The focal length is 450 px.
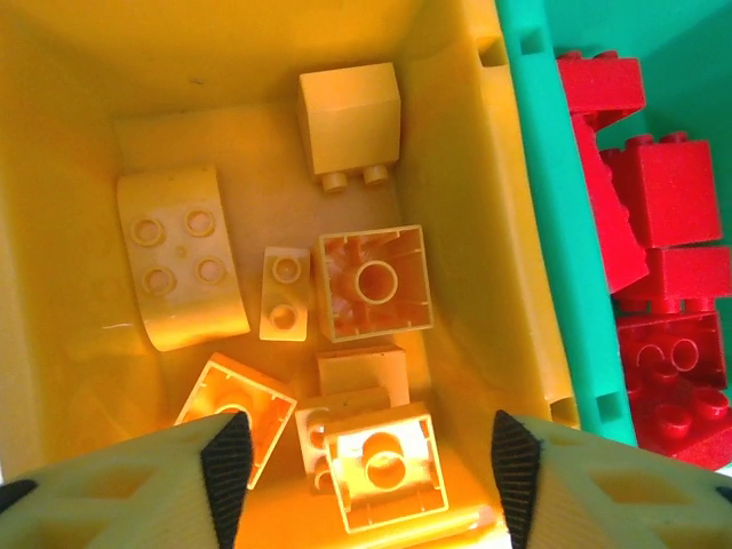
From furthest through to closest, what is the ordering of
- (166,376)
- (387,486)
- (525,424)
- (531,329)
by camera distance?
1. (166,376)
2. (387,486)
3. (531,329)
4. (525,424)

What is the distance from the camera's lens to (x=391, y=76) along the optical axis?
146mm

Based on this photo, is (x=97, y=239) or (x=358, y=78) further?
(x=358, y=78)

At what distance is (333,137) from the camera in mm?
149

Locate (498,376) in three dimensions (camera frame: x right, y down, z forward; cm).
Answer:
(3.6, 2.8, 12.2)

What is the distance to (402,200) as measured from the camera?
6.74 inches

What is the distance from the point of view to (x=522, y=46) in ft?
0.350

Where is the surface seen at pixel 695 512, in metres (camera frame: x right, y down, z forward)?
(0.042, 0.031, 0.056)

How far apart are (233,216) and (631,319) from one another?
0.157m

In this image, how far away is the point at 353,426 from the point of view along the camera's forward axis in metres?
0.134

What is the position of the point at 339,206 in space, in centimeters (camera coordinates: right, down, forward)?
(-1.0, -2.6, 17.2)

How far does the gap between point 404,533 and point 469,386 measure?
0.048 meters

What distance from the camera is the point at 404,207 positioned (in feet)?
0.557

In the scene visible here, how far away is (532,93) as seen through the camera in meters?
0.104

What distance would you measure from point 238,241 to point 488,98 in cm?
10.1

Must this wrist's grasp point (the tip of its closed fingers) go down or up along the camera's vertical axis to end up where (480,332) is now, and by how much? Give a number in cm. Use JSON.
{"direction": "up", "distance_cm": 1.8}

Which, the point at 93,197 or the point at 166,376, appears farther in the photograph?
the point at 166,376

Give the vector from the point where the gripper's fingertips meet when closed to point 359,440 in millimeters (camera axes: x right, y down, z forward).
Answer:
(-3, 16, 40)

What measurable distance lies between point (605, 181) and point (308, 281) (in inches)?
4.38

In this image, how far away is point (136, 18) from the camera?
0.104 metres

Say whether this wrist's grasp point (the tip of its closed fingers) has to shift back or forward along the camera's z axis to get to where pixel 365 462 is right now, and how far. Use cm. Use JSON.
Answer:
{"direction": "forward", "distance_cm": 3.7}

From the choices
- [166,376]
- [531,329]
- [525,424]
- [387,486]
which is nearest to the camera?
[525,424]

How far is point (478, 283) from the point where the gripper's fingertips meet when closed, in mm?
52

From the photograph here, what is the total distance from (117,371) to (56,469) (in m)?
0.058

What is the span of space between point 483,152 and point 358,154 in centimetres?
5.9

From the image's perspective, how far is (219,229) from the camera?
14.6cm
